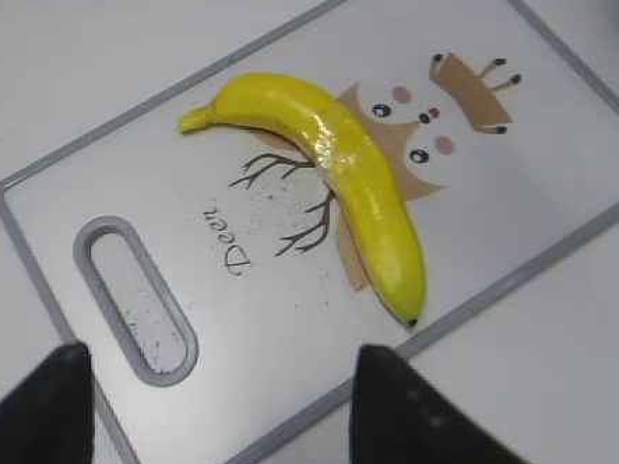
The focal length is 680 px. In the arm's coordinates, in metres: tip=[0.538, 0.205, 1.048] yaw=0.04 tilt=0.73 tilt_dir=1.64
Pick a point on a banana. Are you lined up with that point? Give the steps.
Banana: pixel (345, 172)
Where the gripper would land, going straight down: (226, 455)
Gap right in the picture: about 0.069 m
Gap up in the picture: about 0.153 m
Picture right, in the arm's axes = (cos(yaw), sin(yaw)) = (cos(0.04), sin(0.04)) = (0.999, 0.040)
Picture up, in the arm's axes = (-sin(yaw), cos(yaw)) = (-0.040, 0.999)
Move = gap right * picture right + gap up * picture up = 0.069 * (0.999, 0.040) + 0.153 * (-0.040, 0.999) = (0.063, 0.156) m
Goal = tip + move = (0.538, 0.205) + (0.063, 0.156) = (0.601, 0.361) m
Distance to move = sqrt(0.063^2 + 0.156^2) = 0.168 m
Lined up (within 0.02 m)? 0.168 >= 0.02, so no
